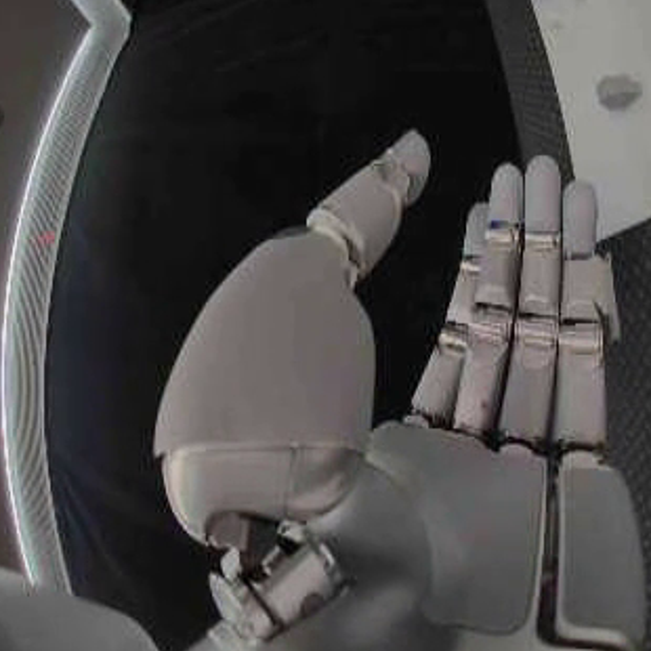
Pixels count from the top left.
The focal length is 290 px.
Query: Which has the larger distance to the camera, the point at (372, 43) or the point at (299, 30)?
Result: point at (299, 30)
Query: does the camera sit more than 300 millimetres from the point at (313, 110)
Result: yes
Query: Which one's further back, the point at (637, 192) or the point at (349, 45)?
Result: point at (349, 45)
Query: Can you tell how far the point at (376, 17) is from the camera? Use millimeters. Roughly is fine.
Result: 616
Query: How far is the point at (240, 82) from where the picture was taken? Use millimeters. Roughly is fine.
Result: 792
